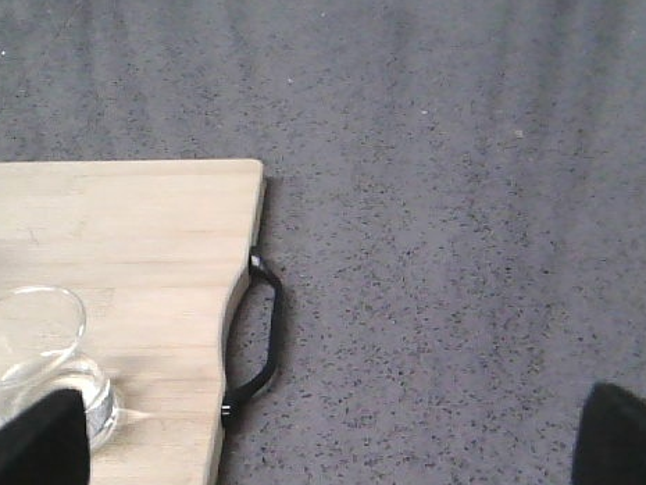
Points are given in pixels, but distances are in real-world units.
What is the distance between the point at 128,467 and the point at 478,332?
180 mm

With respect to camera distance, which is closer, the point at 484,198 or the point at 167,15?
the point at 484,198

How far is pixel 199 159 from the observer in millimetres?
483

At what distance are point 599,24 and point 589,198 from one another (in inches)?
10.28

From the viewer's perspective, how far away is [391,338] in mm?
351

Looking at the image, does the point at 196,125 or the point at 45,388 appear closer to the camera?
the point at 45,388

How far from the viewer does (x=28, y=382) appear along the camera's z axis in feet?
0.99

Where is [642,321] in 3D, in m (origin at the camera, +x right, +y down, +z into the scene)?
(0.166, 0.041, 0.349)

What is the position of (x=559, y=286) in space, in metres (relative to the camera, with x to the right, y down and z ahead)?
(0.130, 0.024, 0.371)

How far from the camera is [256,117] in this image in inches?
20.52

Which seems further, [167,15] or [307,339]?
[167,15]

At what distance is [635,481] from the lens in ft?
0.32

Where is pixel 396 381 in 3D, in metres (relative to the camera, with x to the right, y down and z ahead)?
(0.036, 0.068, 0.329)

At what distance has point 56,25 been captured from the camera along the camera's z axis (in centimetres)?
66.2

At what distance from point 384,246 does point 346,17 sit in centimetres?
32.8

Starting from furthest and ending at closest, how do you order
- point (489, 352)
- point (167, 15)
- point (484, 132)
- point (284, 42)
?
1. point (167, 15)
2. point (284, 42)
3. point (484, 132)
4. point (489, 352)

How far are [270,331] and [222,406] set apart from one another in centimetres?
5.2

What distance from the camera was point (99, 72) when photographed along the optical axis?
0.59 m

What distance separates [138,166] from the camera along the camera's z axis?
44.9cm

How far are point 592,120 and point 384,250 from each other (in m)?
0.21

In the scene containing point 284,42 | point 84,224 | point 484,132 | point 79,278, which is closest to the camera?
point 79,278

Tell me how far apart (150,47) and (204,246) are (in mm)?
303

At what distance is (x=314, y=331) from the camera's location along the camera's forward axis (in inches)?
14.05
